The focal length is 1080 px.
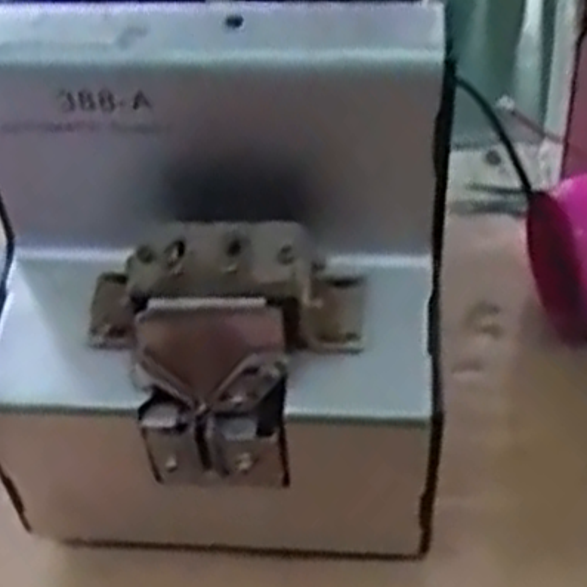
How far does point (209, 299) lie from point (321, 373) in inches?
1.43

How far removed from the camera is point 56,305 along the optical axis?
0.992 ft

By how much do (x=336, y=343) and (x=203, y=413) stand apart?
3.9 cm

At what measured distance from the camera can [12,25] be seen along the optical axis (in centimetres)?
27.6

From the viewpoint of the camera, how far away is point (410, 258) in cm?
29.8

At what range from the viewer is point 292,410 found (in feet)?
0.902

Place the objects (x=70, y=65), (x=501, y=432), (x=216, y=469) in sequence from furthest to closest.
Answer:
(x=501, y=432)
(x=216, y=469)
(x=70, y=65)

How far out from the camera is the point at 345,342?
0.929ft

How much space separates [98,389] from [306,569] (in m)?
0.095

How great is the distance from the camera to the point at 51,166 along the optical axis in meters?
0.287

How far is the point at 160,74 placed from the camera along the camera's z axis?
263mm

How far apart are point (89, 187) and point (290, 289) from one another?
0.067 meters

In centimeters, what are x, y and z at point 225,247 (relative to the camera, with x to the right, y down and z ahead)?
(-1.7, -1.2, 27.6)

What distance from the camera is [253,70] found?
0.868ft

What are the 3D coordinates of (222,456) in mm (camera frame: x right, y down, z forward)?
(-19, 43, 286)

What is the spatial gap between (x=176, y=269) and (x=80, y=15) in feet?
0.224

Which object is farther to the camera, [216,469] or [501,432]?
[501,432]

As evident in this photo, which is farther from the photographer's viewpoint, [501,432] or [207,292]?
[501,432]

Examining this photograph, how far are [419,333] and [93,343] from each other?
0.286 feet

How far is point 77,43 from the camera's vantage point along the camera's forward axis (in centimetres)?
26.6

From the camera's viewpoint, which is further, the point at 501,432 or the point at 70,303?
the point at 501,432

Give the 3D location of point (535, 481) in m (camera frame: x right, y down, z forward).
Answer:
(0.077, 0.060, 0.345)

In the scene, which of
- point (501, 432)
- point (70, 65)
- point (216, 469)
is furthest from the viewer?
point (501, 432)
